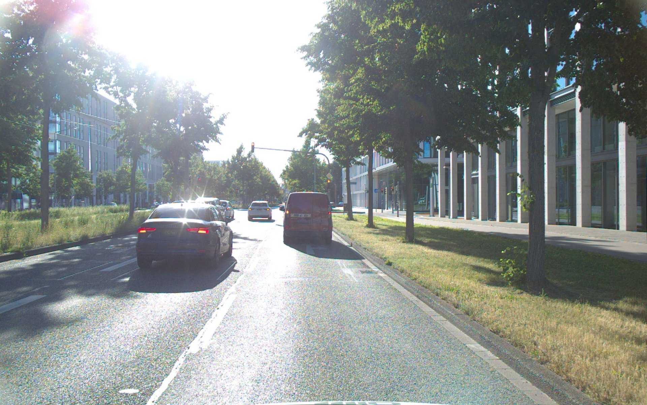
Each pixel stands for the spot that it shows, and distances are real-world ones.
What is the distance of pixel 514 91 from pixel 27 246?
12.8 m

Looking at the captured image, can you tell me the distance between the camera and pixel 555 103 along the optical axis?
8345mm

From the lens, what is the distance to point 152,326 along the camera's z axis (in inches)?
251

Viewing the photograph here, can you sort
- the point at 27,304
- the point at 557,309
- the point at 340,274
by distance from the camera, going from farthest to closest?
1. the point at 340,274
2. the point at 27,304
3. the point at 557,309

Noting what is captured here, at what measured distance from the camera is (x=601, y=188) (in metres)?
29.8

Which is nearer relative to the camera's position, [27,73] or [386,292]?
[386,292]

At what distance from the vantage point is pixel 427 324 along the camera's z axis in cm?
661

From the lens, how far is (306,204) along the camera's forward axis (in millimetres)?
18838

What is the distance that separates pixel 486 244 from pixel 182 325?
40.3ft

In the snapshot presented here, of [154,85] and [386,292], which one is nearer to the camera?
[386,292]

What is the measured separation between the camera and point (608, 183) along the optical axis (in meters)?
32.0

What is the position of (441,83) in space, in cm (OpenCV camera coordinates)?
(340, -332, 1641)

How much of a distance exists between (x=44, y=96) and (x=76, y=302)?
12185 millimetres

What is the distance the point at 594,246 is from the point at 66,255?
15.2m

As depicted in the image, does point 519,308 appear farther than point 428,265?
No

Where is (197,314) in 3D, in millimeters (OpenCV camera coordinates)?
(-1676, 1391, 6934)

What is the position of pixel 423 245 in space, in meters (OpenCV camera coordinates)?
(2.81, 1.31, 16.23)

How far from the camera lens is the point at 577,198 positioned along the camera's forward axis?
92.9 ft

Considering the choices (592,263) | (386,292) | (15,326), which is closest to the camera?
(15,326)

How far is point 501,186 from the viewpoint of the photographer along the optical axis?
39.2m

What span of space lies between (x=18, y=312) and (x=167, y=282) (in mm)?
2847

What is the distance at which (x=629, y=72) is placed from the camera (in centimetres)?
1031

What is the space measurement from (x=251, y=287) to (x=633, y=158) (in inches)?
843
